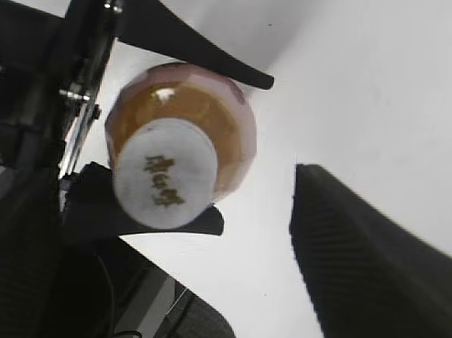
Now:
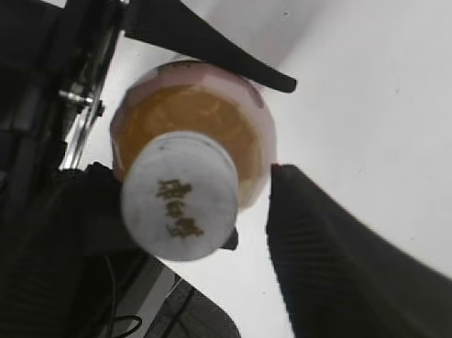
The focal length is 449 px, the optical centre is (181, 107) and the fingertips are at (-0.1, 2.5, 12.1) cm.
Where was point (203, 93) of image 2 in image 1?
[189, 89]
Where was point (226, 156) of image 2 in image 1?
[206, 138]
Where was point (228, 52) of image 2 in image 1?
[212, 54]
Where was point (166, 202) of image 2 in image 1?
[152, 176]
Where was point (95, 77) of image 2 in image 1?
[92, 80]
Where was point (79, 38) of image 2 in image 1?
[77, 45]
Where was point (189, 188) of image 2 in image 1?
[172, 162]
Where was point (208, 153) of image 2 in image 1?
[190, 134]
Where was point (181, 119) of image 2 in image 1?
[167, 109]
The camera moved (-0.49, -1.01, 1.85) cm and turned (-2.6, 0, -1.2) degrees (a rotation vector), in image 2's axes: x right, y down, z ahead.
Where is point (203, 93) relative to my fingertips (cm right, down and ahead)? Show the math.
Match in image 1: (189, 89)
Lens distortion: small
Without the rotation = (189, 89) rotated by (2.6, 0, 1.2) degrees = (190, 69)
Shift in y = 69 - 93 = -24 px
Pixels from centre = 69 - 107 = -38 px
Depth = (focal length × move down - pixels from centre × move ahead) / shift = (449 × (-1.01) - (-38) × 1.85) / (-24) = (-453.49 - (-70.3)) / (-24) = -383.19 / (-24) = 16.0 cm
Right of the camera = (x - centre x) × depth / focal length = (203 - 181) × 16.0 / 449 = 0.8 cm
Down from the camera = (y - centre y) × depth / focal length = (93 - 107) × 16.0 / 449 = -0.5 cm
From the fingertips = (right, down, depth) - fingertips = (0.8, -0.5, 16.0) - (-0.1, 2.5, 12.1) = (0.9, -3.0, 3.9) cm
Between the fingers? no
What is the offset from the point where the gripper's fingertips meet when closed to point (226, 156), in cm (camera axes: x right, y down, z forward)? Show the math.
Match in image 1: (206, 138)
Lens distortion: small
Without the rotation = (206, 138) rotated by (2.6, 0, 1.2) degrees = (206, 118)
Shift in y = 118 - 156 = -38 px
Pixels from centre = 118 - 107 = 11 px
Depth = (focal length × move down - pixels from centre × move ahead) / shift = (449 × (-1.01) - 11 × 1.85) / (-38) = (-453.49 - 20.35) / (-38) = -473.84 / (-38) = 12.5 cm
Right of the camera = (x - centre x) × depth / focal length = (226 - 181) × 12.5 / 449 = 1.3 cm
Down from the camera = (y - centre y) × depth / focal length = (156 - 107) × 12.5 / 449 = 1.4 cm
From the fingertips = (right, down, depth) - fingertips = (1.3, 1.4, 12.5) - (-0.1, 2.5, 12.1) = (1.4, -1.1, 0.4) cm
Between the fingers? maybe
